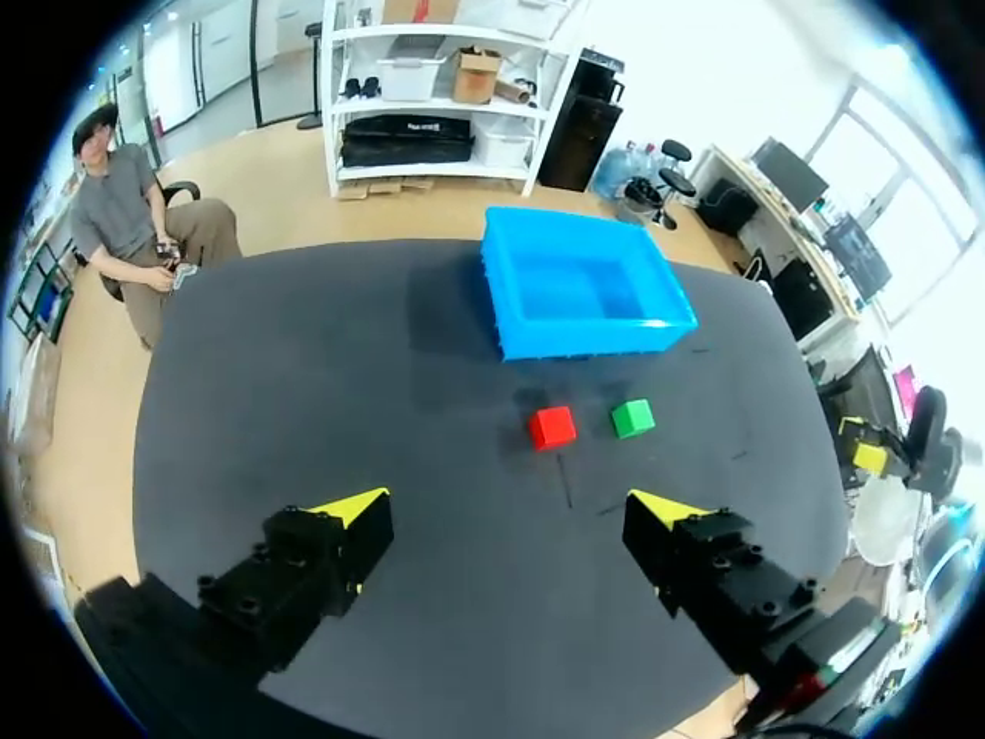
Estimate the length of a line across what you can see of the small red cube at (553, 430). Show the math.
Real size ~ 3.3 cm
Edge pixels: (547, 408), (557, 445)
Apparent size = sqrt((557 - 547)**2 + (445 - 408)**2) = 38 px
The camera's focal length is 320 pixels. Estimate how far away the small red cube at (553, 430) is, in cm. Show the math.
Distance from the camera = focal length * real size / apparent size = 320 * 3.3 / 38 = 27.8 cm
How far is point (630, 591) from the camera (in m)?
0.246
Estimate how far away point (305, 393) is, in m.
0.261
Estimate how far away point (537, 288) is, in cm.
37.3
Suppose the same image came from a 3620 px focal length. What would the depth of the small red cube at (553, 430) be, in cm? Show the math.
Distance from the camera = focal length * real size / apparent size = 3620 * 3.3 / 38 = 314.4 cm
